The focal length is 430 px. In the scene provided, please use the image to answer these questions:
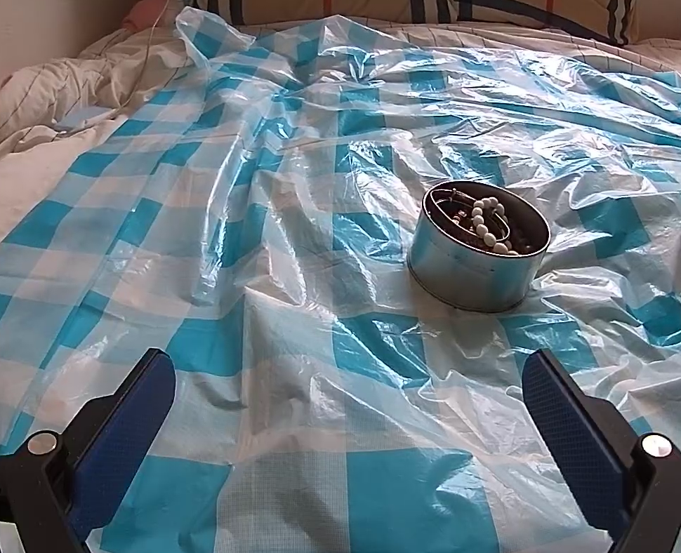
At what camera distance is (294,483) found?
0.169m

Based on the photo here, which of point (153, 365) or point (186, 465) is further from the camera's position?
point (186, 465)

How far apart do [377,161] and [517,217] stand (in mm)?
156

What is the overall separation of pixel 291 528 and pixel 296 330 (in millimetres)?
119

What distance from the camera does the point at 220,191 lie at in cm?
38.0

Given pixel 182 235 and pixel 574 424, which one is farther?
pixel 182 235

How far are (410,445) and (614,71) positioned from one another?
36.17 inches

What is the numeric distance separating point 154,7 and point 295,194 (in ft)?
2.816

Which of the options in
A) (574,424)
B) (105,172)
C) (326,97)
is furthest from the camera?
(326,97)

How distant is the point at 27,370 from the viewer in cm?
20.4

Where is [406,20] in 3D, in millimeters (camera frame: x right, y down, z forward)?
(155, -592, 872)

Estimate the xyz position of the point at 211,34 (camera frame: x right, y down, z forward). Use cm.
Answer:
(-25.4, -46.5, 71.9)

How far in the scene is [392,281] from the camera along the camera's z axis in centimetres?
30.0

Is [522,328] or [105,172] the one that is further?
[105,172]

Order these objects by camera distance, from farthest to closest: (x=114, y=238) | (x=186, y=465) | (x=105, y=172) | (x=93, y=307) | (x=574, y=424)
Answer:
(x=105, y=172)
(x=114, y=238)
(x=93, y=307)
(x=186, y=465)
(x=574, y=424)

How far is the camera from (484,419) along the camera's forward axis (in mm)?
216

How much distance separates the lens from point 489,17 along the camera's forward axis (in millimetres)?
882

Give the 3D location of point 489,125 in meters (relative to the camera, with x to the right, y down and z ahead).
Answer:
(0.175, -0.173, 0.462)

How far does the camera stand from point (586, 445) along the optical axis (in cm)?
7.6

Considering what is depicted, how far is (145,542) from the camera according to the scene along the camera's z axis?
0.150 m

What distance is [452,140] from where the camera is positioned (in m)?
0.440

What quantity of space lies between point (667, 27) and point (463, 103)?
3.468ft

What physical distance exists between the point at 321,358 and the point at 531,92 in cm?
59.5
